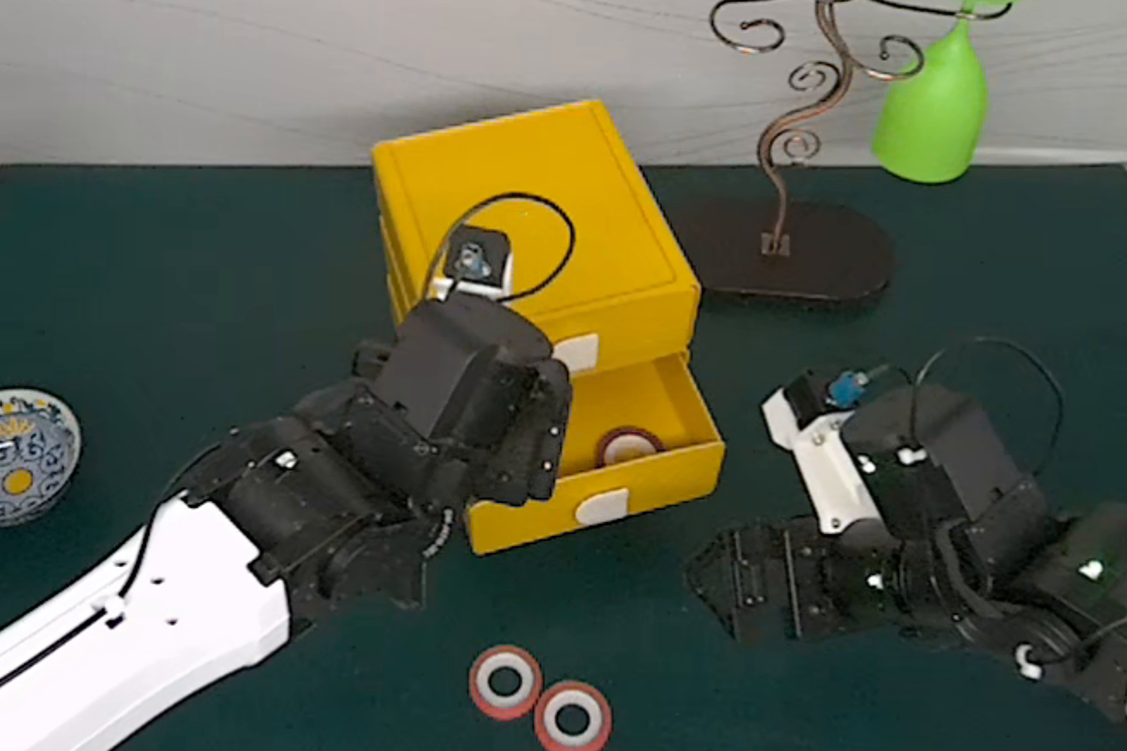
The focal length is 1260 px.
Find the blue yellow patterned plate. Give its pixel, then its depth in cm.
(0, 459), 101.6 cm
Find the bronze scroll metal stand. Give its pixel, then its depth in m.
(769, 245), 1.154 m
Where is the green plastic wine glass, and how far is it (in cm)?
(927, 121), 97.5 cm
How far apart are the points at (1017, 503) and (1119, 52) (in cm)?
72.7
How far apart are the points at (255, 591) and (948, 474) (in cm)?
31.6
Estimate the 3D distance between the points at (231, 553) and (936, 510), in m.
0.329
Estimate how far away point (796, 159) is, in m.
1.068
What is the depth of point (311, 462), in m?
0.537
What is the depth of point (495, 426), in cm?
57.8
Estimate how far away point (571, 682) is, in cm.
90.0
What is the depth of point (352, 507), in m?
0.526
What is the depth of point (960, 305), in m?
1.151
